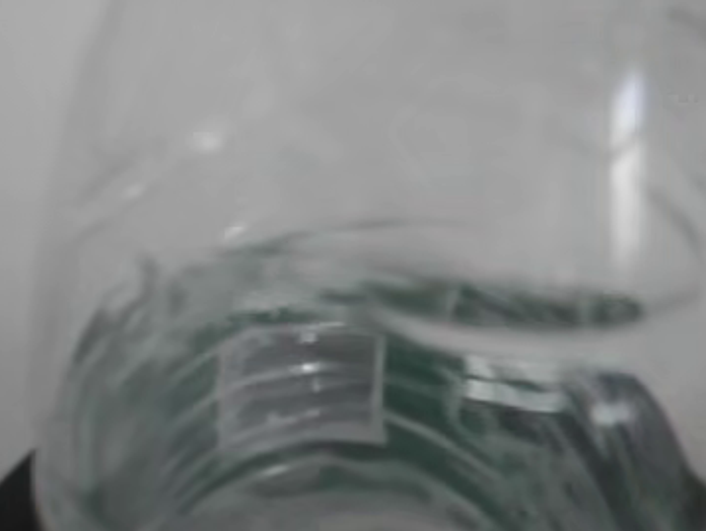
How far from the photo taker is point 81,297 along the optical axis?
234 millimetres

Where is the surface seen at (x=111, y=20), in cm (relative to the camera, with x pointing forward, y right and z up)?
(35.3, -9.0, 9.1)

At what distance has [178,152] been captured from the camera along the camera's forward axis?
0.951 ft

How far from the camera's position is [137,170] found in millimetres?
280

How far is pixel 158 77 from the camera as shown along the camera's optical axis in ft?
1.05

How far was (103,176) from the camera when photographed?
276 mm

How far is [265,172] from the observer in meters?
0.29

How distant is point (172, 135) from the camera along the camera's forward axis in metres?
0.30

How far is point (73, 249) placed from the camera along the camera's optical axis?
248mm

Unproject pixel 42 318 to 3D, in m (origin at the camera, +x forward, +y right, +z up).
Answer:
(0.226, -0.073, -0.012)

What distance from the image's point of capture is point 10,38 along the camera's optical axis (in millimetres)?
335

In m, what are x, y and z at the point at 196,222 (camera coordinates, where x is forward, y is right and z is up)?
(0.266, -0.043, 0.012)
